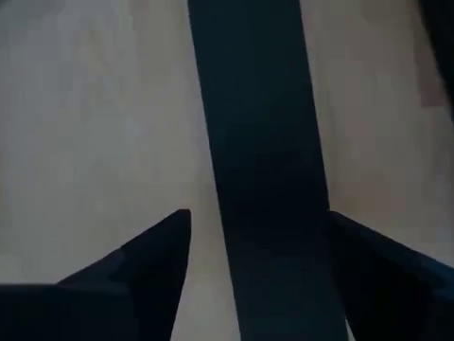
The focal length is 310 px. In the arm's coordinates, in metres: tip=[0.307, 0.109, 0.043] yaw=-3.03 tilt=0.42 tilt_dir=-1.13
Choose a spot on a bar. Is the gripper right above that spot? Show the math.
Bar: pixel (257, 152)
Going straight down, the gripper lands at: (259, 212)
Error right in the picture ~ -0.001 m
Error up in the picture ~ 0.028 m
Picture right, in the arm's axes = (cos(yaw), sin(yaw)) = (cos(-3.03), sin(-3.03)) = (-0.994, -0.111)
Picture up, in the arm's axes = (-sin(yaw), cos(yaw)) = (0.111, -0.994)
Move = error right * picture right + error up * picture up = -0.001 * (-0.994, -0.111) + 0.028 * (0.111, -0.994) = (0.004, -0.028) m
Goal = tip + move = (0.307, 0.109) + (0.004, -0.028) = (0.311, 0.081) m
Distance to move = sqrt(0.004**2 + (-0.028)**2) = 0.028 m
Lined up (within 0.02 m)? 0.028 >= 0.02, so no
